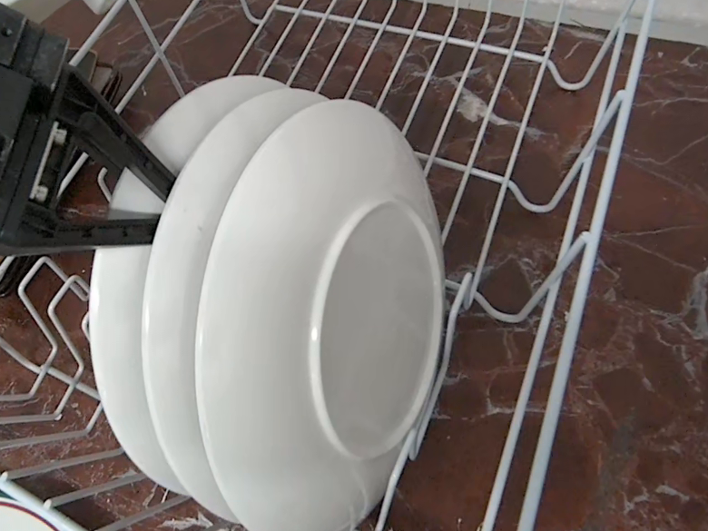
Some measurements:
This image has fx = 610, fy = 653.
Input: Find the depth of the surface at (280, 113).
(A) 39 centimeters (B) 27 centimeters (C) 13 centimeters (D) 19 centimeters
Output: B
Input: Work out which of the surface at (371, 45) and the surface at (211, 94) is closer to the camera.
(A) the surface at (371, 45) (B) the surface at (211, 94)
Output: B
Input: Which of the two, the surface at (475, 421) or the surface at (266, 179), is further from the camera?
(A) the surface at (266, 179) (B) the surface at (475, 421)
Output: B
